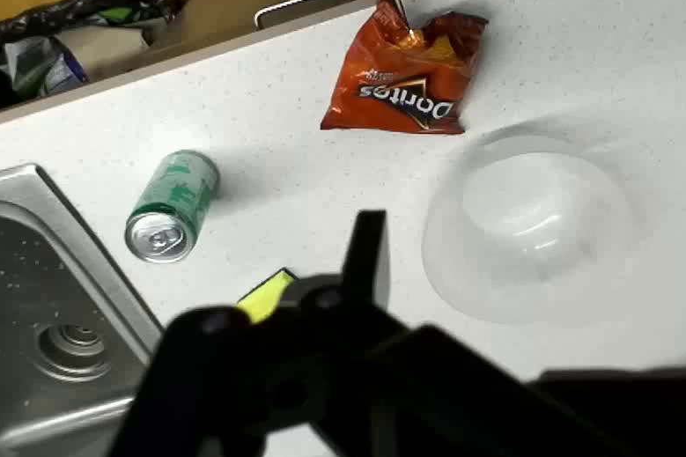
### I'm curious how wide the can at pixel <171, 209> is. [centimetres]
5.3 cm

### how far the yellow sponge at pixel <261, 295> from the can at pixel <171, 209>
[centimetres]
20.5 cm

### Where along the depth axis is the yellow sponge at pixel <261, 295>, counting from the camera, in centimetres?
69.9 cm

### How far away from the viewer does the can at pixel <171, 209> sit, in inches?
20.6 in

